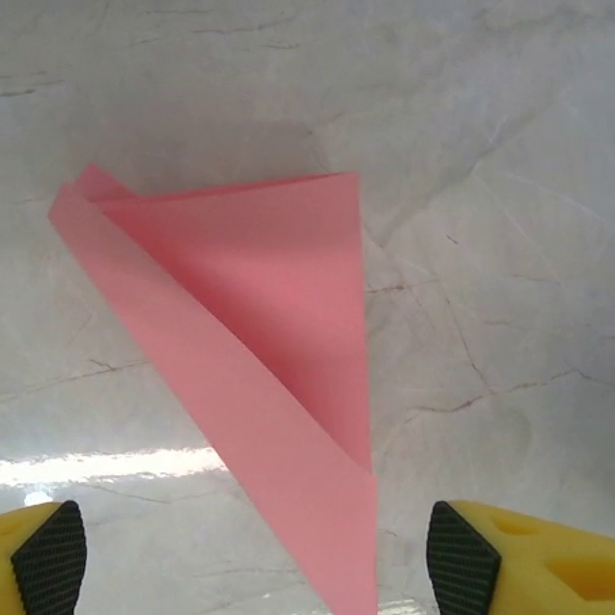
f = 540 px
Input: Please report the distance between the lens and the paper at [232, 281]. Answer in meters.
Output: Its depth is about 0.165 m.
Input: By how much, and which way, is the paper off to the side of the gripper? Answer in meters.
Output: About 0.006 m to the left, I think.
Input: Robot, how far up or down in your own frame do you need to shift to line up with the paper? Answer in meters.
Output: It's 0.013 m up.
